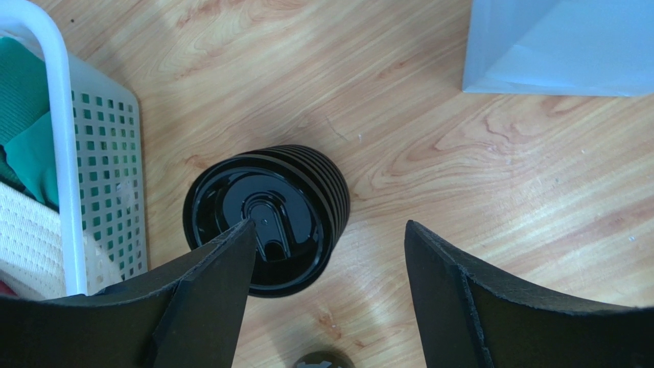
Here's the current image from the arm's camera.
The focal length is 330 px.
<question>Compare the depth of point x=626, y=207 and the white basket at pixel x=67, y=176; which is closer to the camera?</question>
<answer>the white basket at pixel x=67, y=176</answer>
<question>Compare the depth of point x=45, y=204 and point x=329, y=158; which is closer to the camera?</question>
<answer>point x=45, y=204</answer>
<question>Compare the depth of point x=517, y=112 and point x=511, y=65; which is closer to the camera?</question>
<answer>point x=511, y=65</answer>
